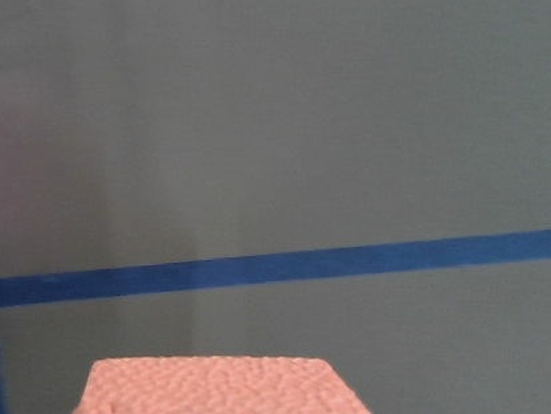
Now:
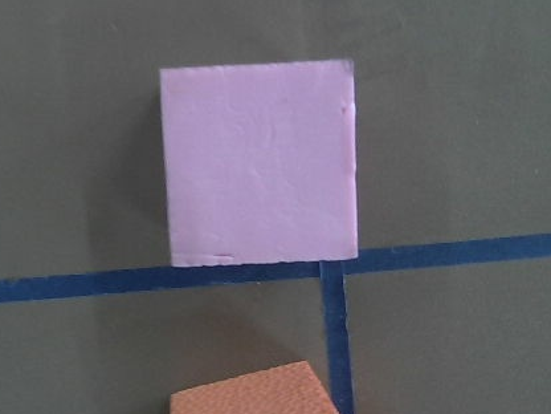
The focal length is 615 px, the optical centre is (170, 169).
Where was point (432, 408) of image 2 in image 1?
out of view
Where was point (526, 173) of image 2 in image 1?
[296, 176]
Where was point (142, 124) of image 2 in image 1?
out of view
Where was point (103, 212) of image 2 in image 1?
out of view
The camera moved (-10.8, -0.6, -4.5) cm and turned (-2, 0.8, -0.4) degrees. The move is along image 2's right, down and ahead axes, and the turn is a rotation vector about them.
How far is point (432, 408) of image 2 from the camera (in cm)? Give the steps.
Match in image 1: out of view, so can't triangulate
Estimated depth ~ 26.3 cm
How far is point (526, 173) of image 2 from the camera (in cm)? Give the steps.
Match in image 1: (296, 176)
Lens distortion: small
Corrected for the turn = (296, 176) rotated by (2, -0.8, 0.4) degrees = (287, 155)
Shift in x = 287 - 526 = -239 px
Pixels from centre = 287 - 170 = 117 px
Depth = (focal length * move right - pixels from centre * move ahead) / shift = (615 * (-10.8) - 117 * (-4.5)) / (-239) = (-6642 - (-526.5)) / (-239) = -6115.5 / (-239) = 25.6 cm
